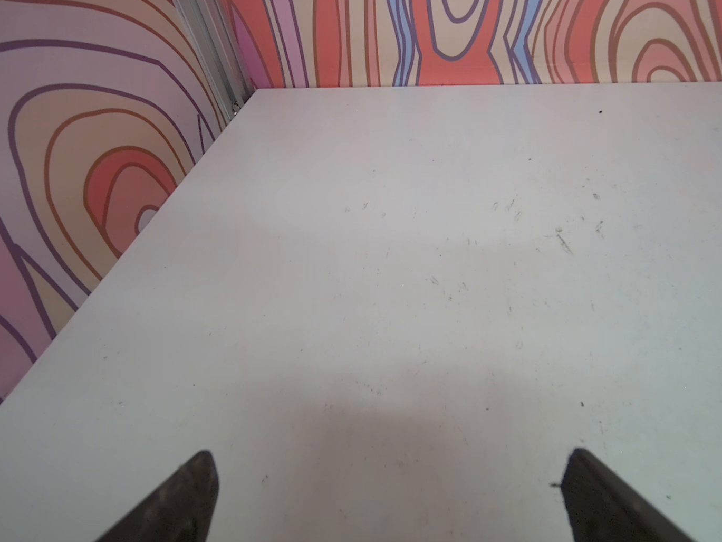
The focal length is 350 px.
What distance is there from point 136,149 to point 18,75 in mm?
91

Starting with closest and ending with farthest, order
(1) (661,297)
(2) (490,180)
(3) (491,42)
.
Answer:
1. (1) (661,297)
2. (2) (490,180)
3. (3) (491,42)

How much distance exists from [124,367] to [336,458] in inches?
5.37

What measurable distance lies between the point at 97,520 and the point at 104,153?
270 mm

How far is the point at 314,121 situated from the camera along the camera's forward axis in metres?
0.360

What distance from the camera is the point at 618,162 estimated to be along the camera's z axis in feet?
0.832

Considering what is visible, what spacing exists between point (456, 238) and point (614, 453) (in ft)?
0.447

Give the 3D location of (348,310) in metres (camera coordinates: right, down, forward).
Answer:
(-0.006, 0.022, 0.211)

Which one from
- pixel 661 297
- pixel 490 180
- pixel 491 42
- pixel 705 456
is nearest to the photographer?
pixel 705 456

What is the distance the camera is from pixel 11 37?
258mm

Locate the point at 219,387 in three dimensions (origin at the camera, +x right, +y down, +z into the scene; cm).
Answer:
(-7.4, 5.8, 19.5)

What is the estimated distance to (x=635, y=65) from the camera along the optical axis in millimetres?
341

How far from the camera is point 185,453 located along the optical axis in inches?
6.94

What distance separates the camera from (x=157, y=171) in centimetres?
37.3

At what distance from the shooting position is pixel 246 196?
0.299 metres

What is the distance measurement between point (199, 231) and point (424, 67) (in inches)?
11.62

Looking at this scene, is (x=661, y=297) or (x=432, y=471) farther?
(x=661, y=297)

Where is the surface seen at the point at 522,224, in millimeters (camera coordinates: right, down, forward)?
(110, -29, 231)

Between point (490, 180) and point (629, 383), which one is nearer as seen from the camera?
point (629, 383)

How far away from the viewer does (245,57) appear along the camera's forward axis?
0.440m

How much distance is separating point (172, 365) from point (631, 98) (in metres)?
0.414

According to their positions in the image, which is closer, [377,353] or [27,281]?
[377,353]

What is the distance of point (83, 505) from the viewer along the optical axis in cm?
17.1
